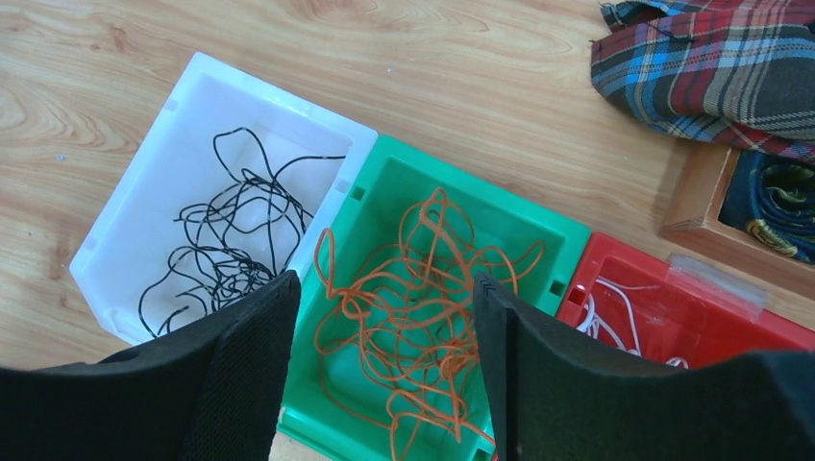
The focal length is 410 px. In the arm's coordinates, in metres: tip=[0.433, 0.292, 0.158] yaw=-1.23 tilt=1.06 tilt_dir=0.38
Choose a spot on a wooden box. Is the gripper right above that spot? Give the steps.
Wooden box: pixel (694, 230)
Spot straight below the gripper: (409, 294)
Gap right in the image ~ 0.170 m
Gap up in the image ~ 0.036 m
Image right, in the arm's axes = (cos(yaw), sin(yaw)) = (cos(-1.23), sin(-1.23)) = (0.334, -0.942)
Image up, in the arm's axes = (-sin(yaw), cos(yaw)) = (0.942, 0.334)
Move = gap right * image right + gap up * image up = 0.170 * (0.334, -0.942) + 0.036 * (0.942, 0.334) = (0.091, -0.148) m
Goal = tip + move = (0.433, 0.292) + (0.091, -0.148) = (0.524, 0.144) m
Length of the move = sqrt(0.091**2 + (-0.148)**2) = 0.174 m
Lined up (within 0.02 m)? 0.174 >= 0.02, so no
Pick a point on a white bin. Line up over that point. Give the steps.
White bin: pixel (219, 101)
Spot straight below the gripper: (409, 294)
Gap right in the image ~ -0.108 m
Gap up in the image ~ 0.111 m
Image right, in the arm's axes = (cos(yaw), sin(yaw)) = (cos(-1.23), sin(-1.23)) = (0.334, -0.942)
Image up, in the arm's axes = (-sin(yaw), cos(yaw)) = (0.942, 0.334)
Move = gap right * image right + gap up * image up = -0.108 * (0.334, -0.942) + 0.111 * (0.942, 0.334) = (0.068, 0.139) m
Goal = tip + move = (0.433, 0.292) + (0.068, 0.139) = (0.501, 0.431) m
Length of the move = sqrt(0.068**2 + 0.139**2) = 0.155 m
Lined up to begin with (within 0.02 m)? 0.155 >= 0.02, so no
